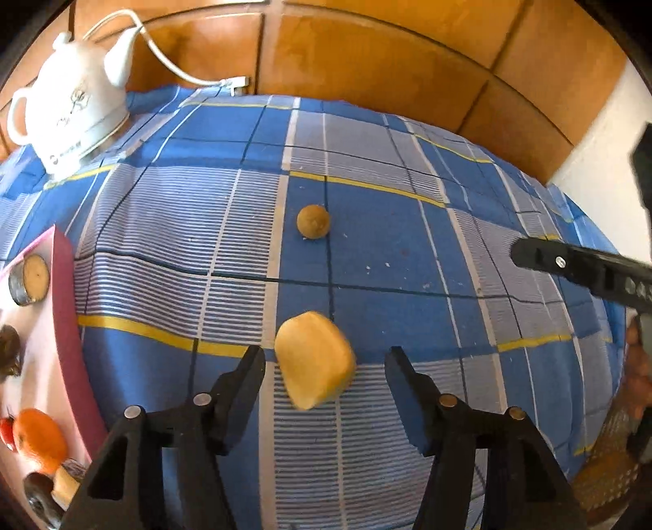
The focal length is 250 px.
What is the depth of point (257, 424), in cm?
11.0
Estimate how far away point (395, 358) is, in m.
0.102
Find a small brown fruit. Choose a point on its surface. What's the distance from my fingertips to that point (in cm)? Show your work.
Where the fingertips would meet: pixel (323, 349), depth: about 13.1 cm
Small brown fruit: pixel (313, 219), depth: about 16.4 cm
Forward = object depth - fingertip depth = 16.4 - 13.1 = 3.3 cm
Right of the fingertips: about -0.7 cm
Down from the fingertips: about -7.8 cm
Straight-line distance = sqrt(forward^2 + right^2 + down^2) = sqrt(3.3^2 + (-0.7)^2 + (-7.8)^2) = 8.5 cm
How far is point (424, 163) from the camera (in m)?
0.271
